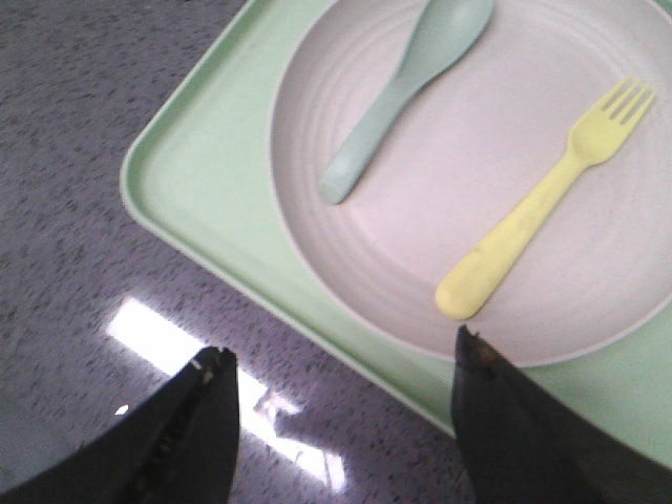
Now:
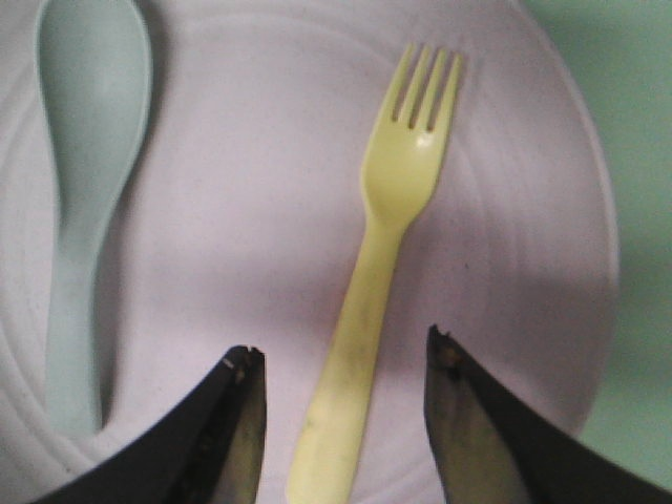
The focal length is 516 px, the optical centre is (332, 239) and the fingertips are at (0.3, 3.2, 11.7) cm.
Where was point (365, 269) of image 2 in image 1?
[555, 175]
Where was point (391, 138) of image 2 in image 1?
[598, 116]
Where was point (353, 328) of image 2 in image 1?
[533, 203]
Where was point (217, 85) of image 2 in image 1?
[505, 56]
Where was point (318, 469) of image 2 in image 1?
[469, 281]
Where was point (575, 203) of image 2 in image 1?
out of view
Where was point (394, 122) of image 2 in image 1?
[602, 111]
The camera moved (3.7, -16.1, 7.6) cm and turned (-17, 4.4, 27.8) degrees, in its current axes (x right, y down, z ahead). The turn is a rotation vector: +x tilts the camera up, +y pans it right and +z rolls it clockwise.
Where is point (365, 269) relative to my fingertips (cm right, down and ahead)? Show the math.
Match in image 1: (555, 175)
Lens distortion: small
Corrected for the turn = (555, 175) rotated by (17, -4.4, -27.8) degrees = (435, -81)
Parallax in y = -81 - 269 = -350 px
Pixels from centre = -81 - 239 = -320 px
Depth = (focal length · move down - pixels from centre · move ahead) / parallax = (516 · (-16.1) - (-320) · 7.6) / (-350) = (-8307.6 - (-2432)) / (-350) = -5875.6 / (-350) = 16.8 cm
Right of the camera = (x - centre x) · depth / focal length = (365 - 332) · 16.8 / 516 = 1.1 cm
Down from the camera = (y - centre y) · depth / focal length = (269 - 239) · 16.8 / 516 = 1.0 cm
From the fingertips = (right, down, depth) - fingertips = (1.1, 1.0, 16.8) - (0.3, 3.2, 11.7) = (0.8, -2.2, 5.1) cm
Between the fingers? no
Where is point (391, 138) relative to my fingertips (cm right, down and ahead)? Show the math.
Match in image 1: (598, 116)
Lens distortion: small
Corrected for the turn = (598, 116) rotated by (17, -4.4, -27.8) degrees = (452, -173)
Parallax in y = -173 - 138 = -311 px
Pixels from centre = -173 - 239 = -412 px
Depth = (focal length · move down - pixels from centre · move ahead) / parallax = (516 · (-16.1) - (-412) · 7.6) / (-311) = (-8307.6 - (-3131.2)) / (-311) = -5176.4 / (-311) = 16.6 cm
Right of the camera = (x - centre x) · depth / focal length = (391 - 332) · 16.6 / 516 = 1.9 cm
Down from the camera = (y - centre y) · depth / focal length = (138 - 239) · 16.6 / 516 = -3.2 cm
From the fingertips = (right, down, depth) - fingertips = (1.9, -3.2, 16.6) - (0.3, 3.2, 11.7) = (1.6, -6.4, 4.9) cm
Between the fingers? no
